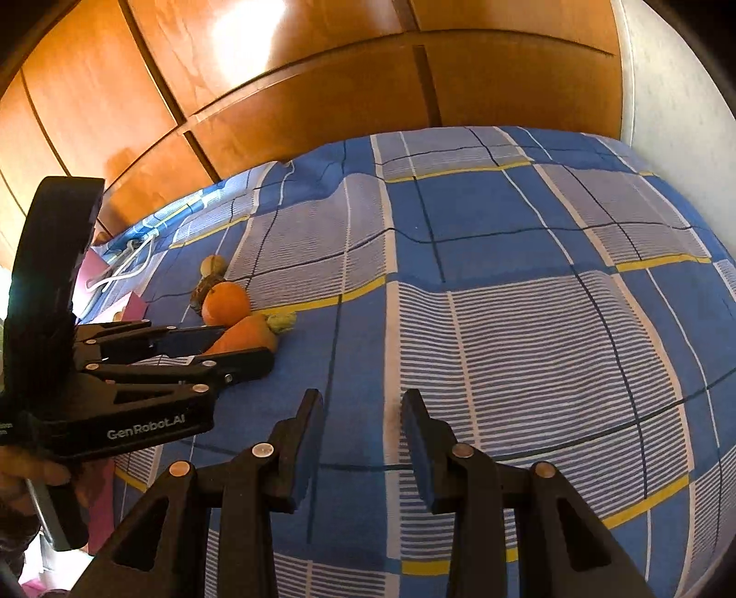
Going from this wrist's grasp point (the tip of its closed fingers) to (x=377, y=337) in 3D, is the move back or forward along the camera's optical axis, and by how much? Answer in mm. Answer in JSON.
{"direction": "forward", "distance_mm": 33}

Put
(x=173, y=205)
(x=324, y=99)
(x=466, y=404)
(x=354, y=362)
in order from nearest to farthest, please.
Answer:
(x=466, y=404) → (x=354, y=362) → (x=324, y=99) → (x=173, y=205)

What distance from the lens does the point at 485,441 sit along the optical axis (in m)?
0.111

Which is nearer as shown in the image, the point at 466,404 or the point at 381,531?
the point at 381,531

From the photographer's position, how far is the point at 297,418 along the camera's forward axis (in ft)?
0.310

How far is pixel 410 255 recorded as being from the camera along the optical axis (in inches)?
7.51

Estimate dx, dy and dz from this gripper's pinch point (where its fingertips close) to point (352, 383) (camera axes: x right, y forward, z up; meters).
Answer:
(-0.006, 0.021, 0.003)

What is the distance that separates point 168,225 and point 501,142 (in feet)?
1.966

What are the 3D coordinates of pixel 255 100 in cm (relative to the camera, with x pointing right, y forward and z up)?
(-16.3, 31.3, 33.7)

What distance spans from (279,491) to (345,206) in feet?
0.804

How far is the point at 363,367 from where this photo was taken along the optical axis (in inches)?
6.07

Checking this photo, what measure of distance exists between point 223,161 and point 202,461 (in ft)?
1.538

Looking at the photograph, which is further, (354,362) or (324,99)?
(324,99)

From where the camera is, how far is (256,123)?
344 millimetres

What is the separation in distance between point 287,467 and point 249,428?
0.093m

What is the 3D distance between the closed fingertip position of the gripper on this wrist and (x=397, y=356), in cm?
3.2

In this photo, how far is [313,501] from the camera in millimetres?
116

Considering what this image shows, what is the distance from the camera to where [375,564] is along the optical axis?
0.294ft

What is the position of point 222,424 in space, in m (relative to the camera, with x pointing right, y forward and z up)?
(-0.089, 0.155, -0.066)

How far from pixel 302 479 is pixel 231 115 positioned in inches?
19.36

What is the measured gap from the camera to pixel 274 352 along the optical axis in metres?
0.180

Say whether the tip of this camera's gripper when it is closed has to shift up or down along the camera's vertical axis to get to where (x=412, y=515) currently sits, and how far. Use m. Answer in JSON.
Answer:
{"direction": "down", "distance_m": 0.047}

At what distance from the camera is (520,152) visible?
0.245 meters

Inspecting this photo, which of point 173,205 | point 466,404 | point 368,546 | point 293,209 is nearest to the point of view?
point 368,546

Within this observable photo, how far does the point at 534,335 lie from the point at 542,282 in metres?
0.043

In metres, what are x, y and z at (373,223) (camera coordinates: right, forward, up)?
(0.009, 0.216, 0.078)
